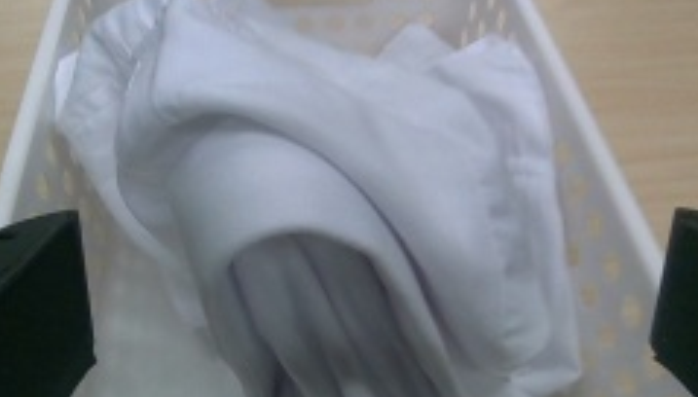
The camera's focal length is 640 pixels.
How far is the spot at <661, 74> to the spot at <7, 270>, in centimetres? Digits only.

33.3

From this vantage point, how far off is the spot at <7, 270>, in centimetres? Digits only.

7.1

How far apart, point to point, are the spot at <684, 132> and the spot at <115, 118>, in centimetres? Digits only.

25.5

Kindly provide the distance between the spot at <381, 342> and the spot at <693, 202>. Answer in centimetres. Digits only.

19.9

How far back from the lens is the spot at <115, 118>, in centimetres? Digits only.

18.9

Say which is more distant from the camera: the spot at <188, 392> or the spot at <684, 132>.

spot at <684, 132>

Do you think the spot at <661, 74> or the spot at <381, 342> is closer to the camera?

spot at <381, 342>

